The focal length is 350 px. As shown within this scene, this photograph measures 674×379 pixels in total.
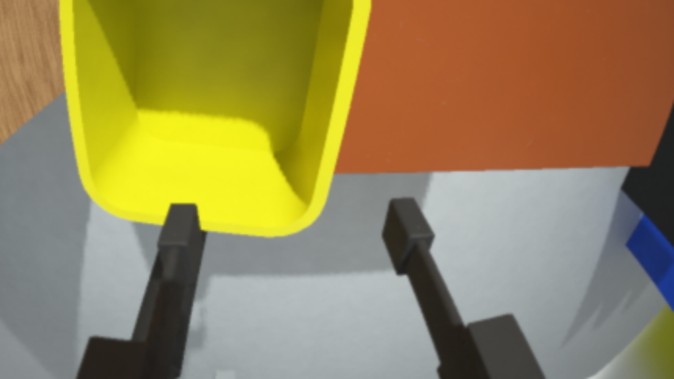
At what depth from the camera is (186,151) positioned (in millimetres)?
242

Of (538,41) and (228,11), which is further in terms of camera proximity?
(538,41)

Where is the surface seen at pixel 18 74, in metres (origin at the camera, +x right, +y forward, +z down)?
(-0.433, 0.324, -0.156)

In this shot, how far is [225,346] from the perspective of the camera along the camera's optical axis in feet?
5.130

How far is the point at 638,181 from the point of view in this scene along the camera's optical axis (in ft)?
4.059

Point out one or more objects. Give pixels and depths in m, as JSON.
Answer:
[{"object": "bin", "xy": [211, 68], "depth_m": 0.221}]

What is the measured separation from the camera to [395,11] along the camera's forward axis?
0.222m

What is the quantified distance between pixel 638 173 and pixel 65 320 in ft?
9.441

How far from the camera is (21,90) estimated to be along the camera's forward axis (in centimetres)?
33.6

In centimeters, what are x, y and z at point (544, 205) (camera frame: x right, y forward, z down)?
(86.0, 129.7, 7.6)

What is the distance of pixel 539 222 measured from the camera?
1355 mm

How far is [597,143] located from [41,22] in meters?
0.771

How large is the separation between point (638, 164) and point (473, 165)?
11.63 inches

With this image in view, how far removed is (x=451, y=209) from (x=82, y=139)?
119.4cm

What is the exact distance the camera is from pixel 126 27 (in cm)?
17.7

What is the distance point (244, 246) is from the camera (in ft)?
3.819
